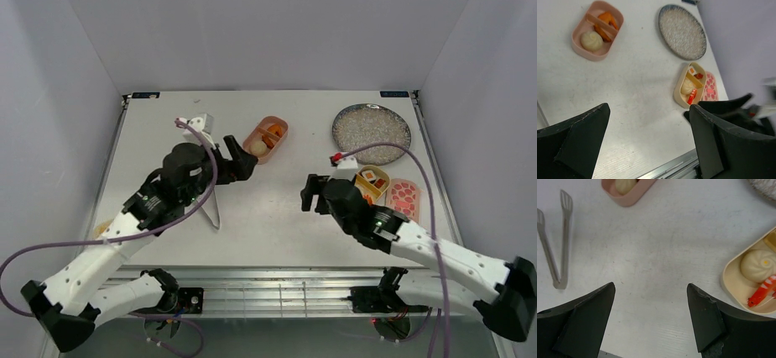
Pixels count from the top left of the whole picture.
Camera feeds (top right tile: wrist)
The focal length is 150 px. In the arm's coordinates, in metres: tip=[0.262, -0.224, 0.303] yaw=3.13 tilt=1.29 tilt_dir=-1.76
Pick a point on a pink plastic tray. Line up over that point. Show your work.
Pink plastic tray: at (593, 58)
Going straight down, the gripper lands at: (593, 129)
Gap right in the picture: about -0.032 m
Gap up in the picture: about 0.187 m
Picture right, in the arm's axes = (cos(yaw), sin(yaw)) = (cos(3.13), sin(3.13)) = (-1.000, 0.012)
Picture up, in the arm's axes = (-sin(yaw), cos(yaw)) = (-0.012, -1.000)
Move = gap right * picture right + gap up * picture up = -0.032 * (-1.000, 0.012) + 0.187 * (-0.012, -1.000) = (0.030, -0.187) m
Goal = tip + move = (0.262, -0.224) + (0.030, -0.187) = (0.292, -0.411) m
Distance to move = sqrt(0.030^2 + (-0.187)^2) = 0.189 m
Lined up already (within 0.02 m)? 0.189 >= 0.02, so no
